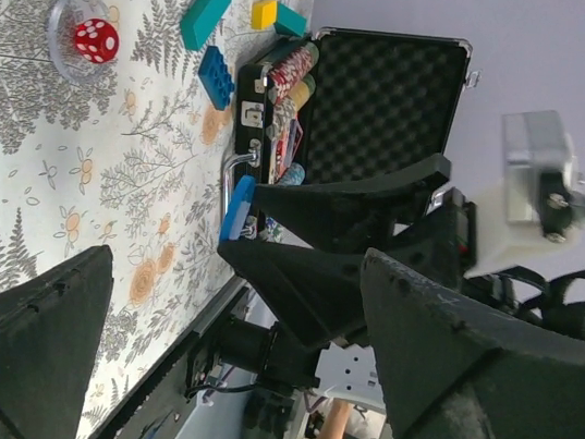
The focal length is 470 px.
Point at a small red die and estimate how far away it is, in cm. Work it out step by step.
Pixel: (96, 35)
Opposite edges: (74, 40), (118, 40)
Size in pixels = 118 - 74 = 44 px
Physical size ≈ 2.3 cm
Distance = focal length * physical size / size in pixels = 470 * 2.3 / 44 = 24.6 cm
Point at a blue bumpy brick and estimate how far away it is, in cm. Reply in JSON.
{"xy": [215, 76], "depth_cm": 42.7}
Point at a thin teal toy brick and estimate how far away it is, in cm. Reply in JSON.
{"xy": [206, 11], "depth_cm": 37.9}
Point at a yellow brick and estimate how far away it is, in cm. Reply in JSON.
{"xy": [266, 5], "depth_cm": 51.5}
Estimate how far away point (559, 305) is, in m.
0.246
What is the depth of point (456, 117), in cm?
76.3
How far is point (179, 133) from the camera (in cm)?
41.1
